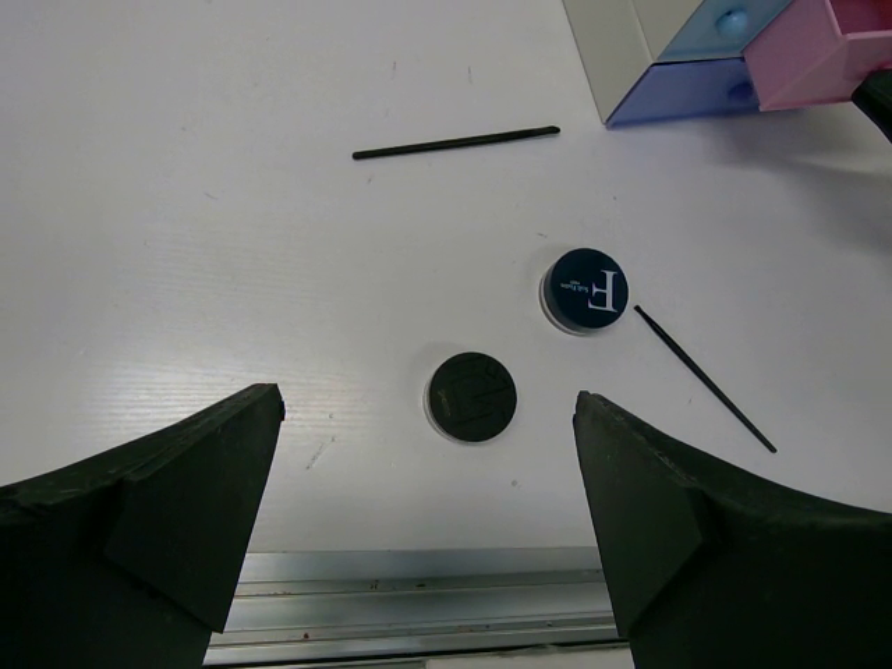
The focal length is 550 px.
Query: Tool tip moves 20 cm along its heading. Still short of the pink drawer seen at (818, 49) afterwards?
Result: Yes
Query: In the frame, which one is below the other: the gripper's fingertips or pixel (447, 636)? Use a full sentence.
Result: In the frame, pixel (447, 636) is below the gripper's fingertips.
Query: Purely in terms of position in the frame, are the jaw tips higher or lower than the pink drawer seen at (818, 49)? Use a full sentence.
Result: In the frame, the jaw tips appear lower than the pink drawer seen at (818, 49).
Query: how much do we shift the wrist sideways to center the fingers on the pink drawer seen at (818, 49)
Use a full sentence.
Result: Compared with the fingertips, the pink drawer seen at (818, 49) sits off to the side by 248 mm right.
